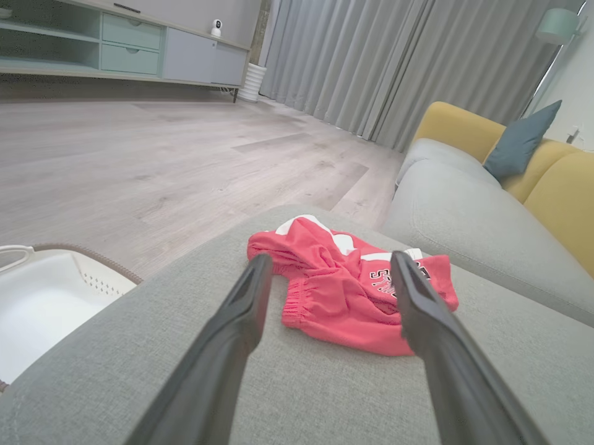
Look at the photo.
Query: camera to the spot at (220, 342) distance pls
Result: It's about 2.8 in away.
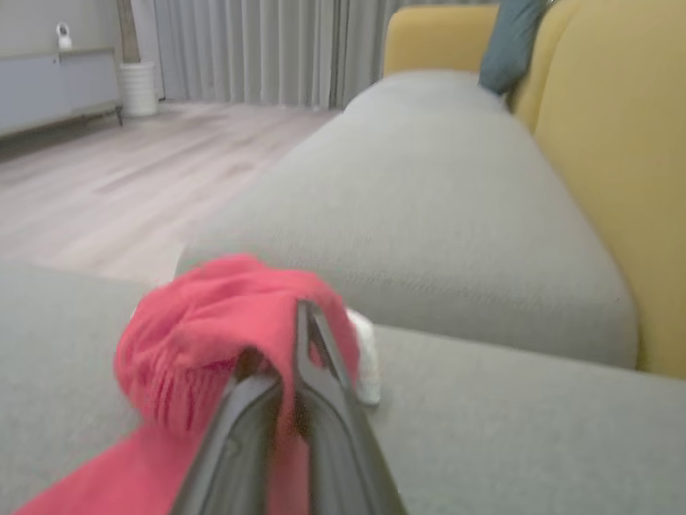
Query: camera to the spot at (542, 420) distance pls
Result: It's about 10.5 in away.
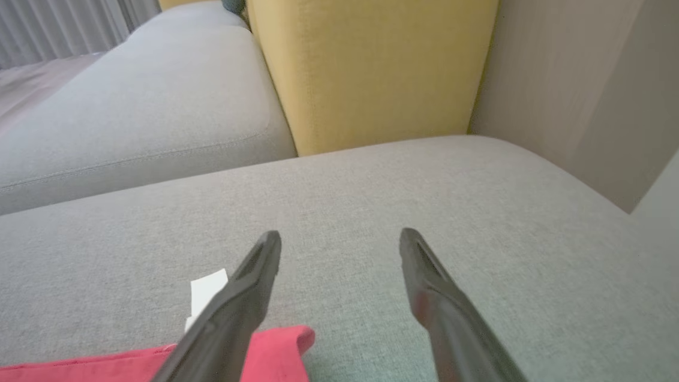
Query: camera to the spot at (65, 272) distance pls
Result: It's about 8.6 in away.
